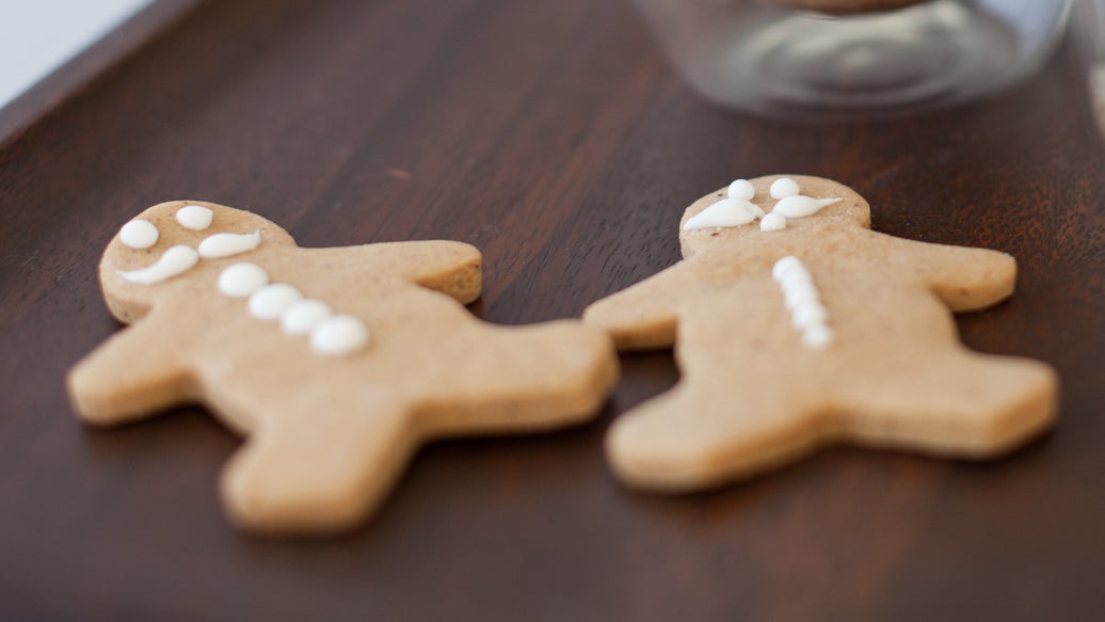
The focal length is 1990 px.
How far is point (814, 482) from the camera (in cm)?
28.7
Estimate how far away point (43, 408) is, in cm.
31.4
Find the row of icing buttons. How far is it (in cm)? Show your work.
Location: (293, 311)
Edges: (221, 273), (363, 346)
Size in pixels = sqrt((363 - 221)^2 + (346 - 273)^2) = 160 px
True size ≈ 2.5 cm
Depth = focal length * true size / size in pixels = 1990 * 2.5 / 160 = 31.1 cm
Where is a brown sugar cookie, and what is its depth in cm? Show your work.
Location: (320, 355)
Edges: (103, 343), (604, 396)
Size in pixels = sqrt((604 - 103)^2 + (396 - 343)^2) = 504 px
True size ≈ 7.7 cm
Depth = focal length * true size / size in pixels = 1990 * 7.7 / 504 = 30.4 cm
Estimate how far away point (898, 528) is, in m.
0.280
